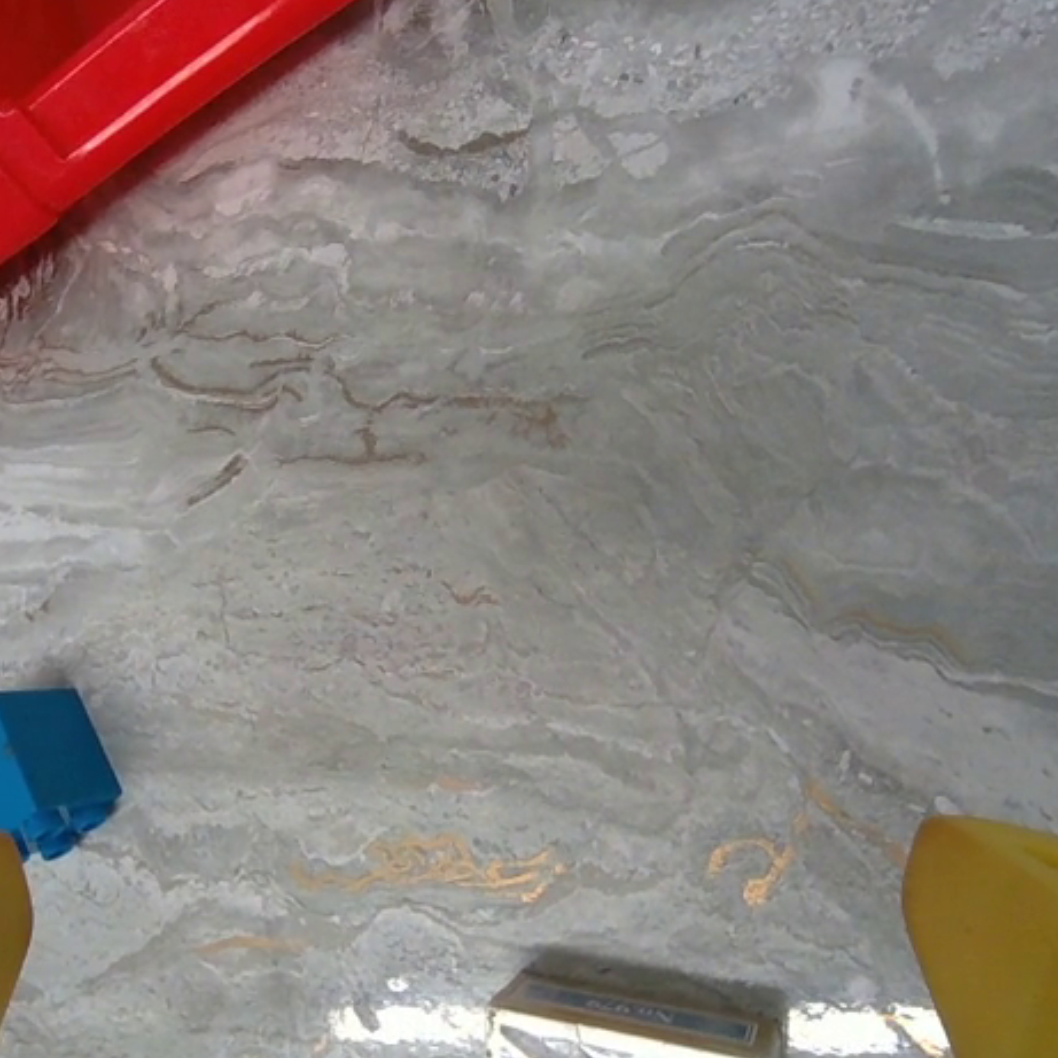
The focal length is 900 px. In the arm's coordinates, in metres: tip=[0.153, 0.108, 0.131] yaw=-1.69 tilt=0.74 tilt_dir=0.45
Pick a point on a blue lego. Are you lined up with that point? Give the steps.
Blue lego: pixel (24, 769)
Spot straight below the gripper: (701, 765)
Error right in the image ≈ -0.175 m
Error up in the image ≈ -0.003 m
Image right, in the arm's axes = (cos(yaw), sin(yaw)) = (cos(-1.69), sin(-1.69)) = (-0.119, -0.993)
Image up, in the arm's axes = (-sin(yaw), cos(yaw)) = (0.993, -0.119)
Move = error right · image right + error up · image up = -0.175 · (-0.119, -0.993) + (-0.003) · (0.993, -0.119) = (0.018, 0.174) m
Target = tip + move = (0.153, 0.108) + (0.018, 0.174) = (0.171, 0.282) m
Distance to move = √(0.018² + 0.174²) = 0.175 m
Lined up (within 0.02 m)? 0.175 ≥ 0.02, so no
